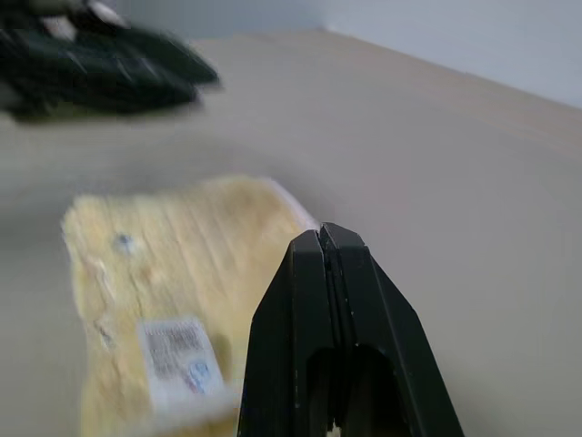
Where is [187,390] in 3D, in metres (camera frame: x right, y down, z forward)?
(-0.037, 0.065, 0.135)

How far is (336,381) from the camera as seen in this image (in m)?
0.064

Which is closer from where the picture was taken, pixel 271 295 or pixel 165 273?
pixel 271 295

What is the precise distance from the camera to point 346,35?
80.9cm

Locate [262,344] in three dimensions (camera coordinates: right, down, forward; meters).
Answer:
(-0.004, 0.021, 0.061)

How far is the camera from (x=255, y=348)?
60 mm

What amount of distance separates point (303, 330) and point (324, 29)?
35.85 inches

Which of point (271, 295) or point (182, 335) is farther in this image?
point (182, 335)

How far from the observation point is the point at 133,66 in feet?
0.427

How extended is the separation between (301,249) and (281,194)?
0.152 metres

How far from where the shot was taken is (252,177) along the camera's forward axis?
0.305 metres

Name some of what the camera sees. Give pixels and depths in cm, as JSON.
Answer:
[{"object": "towel", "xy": [163, 264], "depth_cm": 19.2}]

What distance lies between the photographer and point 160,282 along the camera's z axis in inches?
7.19

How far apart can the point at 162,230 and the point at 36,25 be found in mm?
114

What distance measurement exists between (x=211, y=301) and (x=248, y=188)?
0.082 metres

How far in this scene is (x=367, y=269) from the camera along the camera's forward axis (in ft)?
0.233

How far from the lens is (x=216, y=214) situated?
22.0 cm
